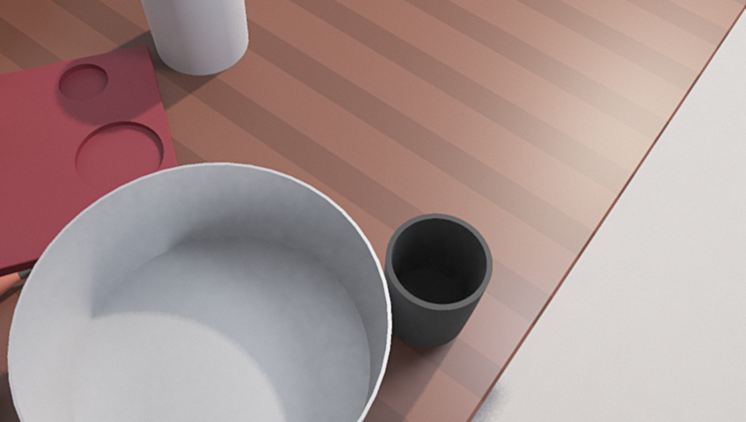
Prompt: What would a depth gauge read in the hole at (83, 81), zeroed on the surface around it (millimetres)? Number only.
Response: 5

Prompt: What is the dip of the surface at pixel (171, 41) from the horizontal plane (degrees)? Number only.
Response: 89

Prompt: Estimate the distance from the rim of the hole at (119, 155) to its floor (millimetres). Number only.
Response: 4

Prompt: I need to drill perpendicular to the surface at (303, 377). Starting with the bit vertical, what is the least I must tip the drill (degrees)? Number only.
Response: 0

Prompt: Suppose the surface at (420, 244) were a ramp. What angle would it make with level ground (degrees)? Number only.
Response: 88

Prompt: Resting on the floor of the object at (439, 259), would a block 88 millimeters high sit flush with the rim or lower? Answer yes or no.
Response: no

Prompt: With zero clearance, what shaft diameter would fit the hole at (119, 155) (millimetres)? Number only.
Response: 52

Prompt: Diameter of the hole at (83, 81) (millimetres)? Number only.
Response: 30

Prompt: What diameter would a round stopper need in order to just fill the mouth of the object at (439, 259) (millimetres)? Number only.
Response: 47

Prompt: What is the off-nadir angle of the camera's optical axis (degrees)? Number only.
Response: 30

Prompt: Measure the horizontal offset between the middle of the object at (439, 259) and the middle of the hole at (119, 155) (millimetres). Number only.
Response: 201

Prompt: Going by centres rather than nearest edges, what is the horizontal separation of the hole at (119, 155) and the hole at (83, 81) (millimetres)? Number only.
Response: 64

